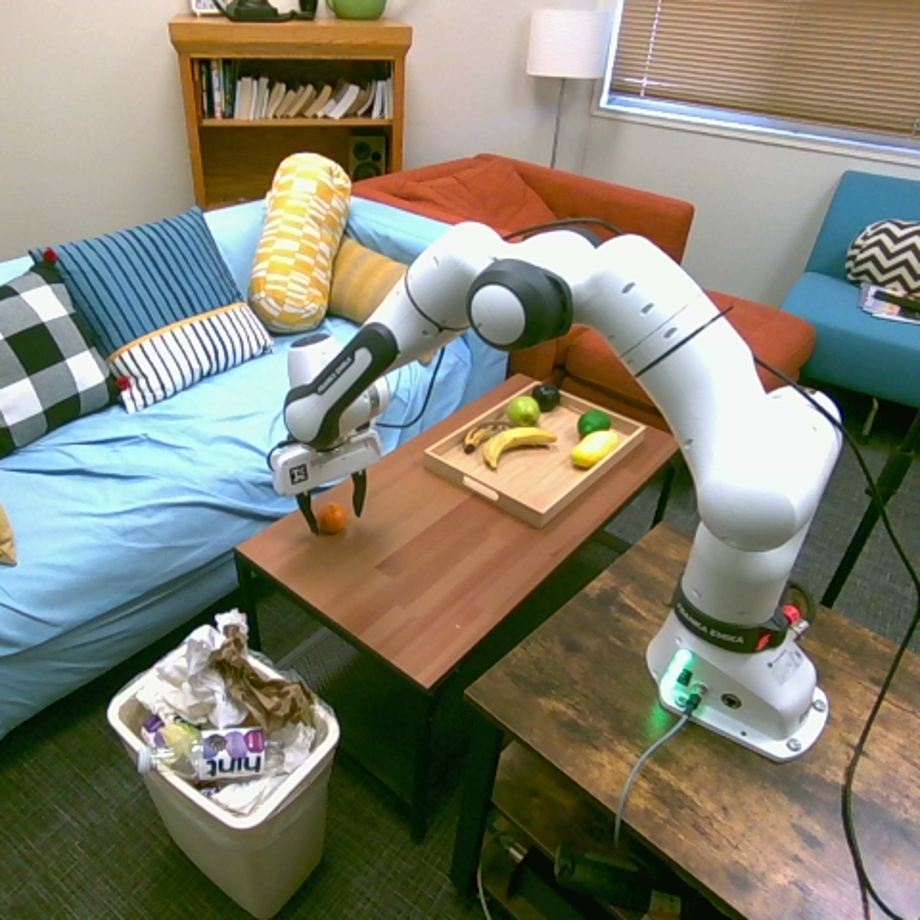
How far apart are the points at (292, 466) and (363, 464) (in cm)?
13.7
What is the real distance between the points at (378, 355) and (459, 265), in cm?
16.2
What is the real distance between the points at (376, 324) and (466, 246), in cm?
16.2
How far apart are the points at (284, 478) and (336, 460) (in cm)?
9.7
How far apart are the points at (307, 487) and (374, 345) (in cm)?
37.7
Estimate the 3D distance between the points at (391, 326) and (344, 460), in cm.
37.4
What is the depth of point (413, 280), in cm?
97.6
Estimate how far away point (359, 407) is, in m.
1.143
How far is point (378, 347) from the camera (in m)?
1.001
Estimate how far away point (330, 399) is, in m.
1.074
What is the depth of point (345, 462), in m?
1.320
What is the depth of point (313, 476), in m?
1.296
